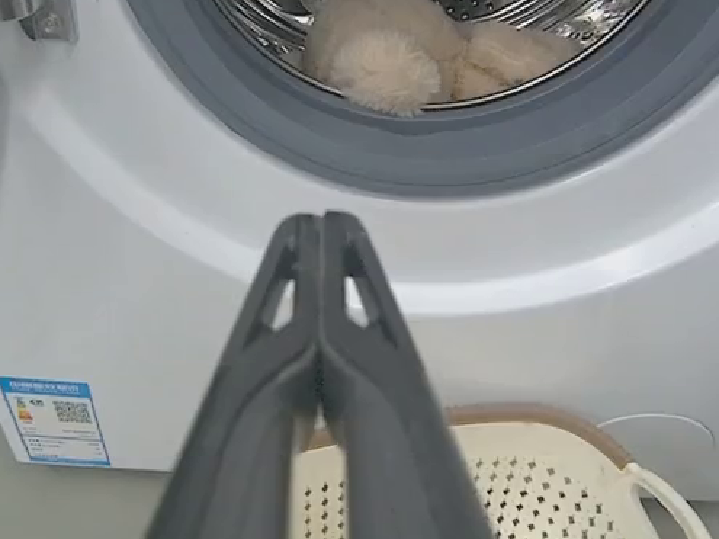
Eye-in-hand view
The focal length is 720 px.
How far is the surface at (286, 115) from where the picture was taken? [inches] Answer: 16.1 in
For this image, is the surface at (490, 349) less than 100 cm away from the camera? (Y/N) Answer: Y
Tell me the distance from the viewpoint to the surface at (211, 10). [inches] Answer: 15.7 in
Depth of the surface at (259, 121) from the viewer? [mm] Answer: 404 mm
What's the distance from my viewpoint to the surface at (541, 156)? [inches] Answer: 16.3 in
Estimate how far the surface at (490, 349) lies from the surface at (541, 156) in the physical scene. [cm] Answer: 14.6 cm
